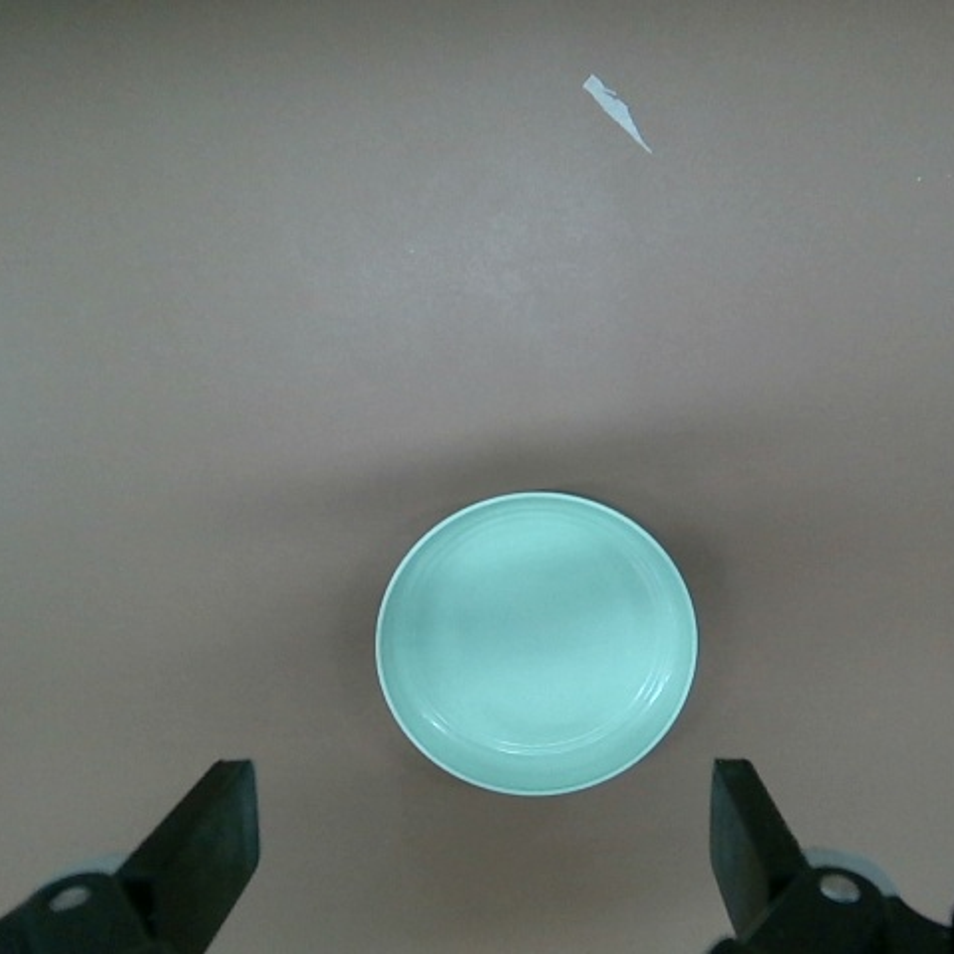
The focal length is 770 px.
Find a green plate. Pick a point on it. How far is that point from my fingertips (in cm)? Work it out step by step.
Where the fingertips would meet: pixel (486, 776), depth ~ 16.4 cm
Green plate: pixel (539, 625), depth ~ 49.6 cm
Ahead = object depth - fingertip depth = 49.6 - 16.4 = 33.2 cm
Right of the fingertips ~ 1.3 cm
Down from the fingertips ~ 2.7 cm
Total distance = sqrt(ahead**2 + right**2 + down**2) = sqrt(33.2**2 + 1.3**2 + 2.7**2) = 33.3 cm
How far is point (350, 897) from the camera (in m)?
0.533
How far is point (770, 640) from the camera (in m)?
0.506
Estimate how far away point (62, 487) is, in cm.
47.8
